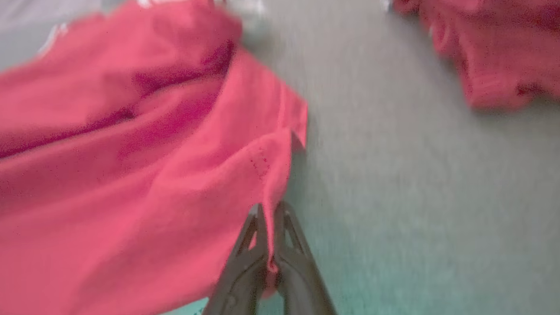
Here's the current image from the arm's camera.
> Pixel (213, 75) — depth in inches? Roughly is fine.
7 in
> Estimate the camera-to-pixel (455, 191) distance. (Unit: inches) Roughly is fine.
5 in
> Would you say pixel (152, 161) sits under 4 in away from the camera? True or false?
false
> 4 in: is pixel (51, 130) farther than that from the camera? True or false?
true
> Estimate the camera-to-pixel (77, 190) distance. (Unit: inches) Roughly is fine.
6 in
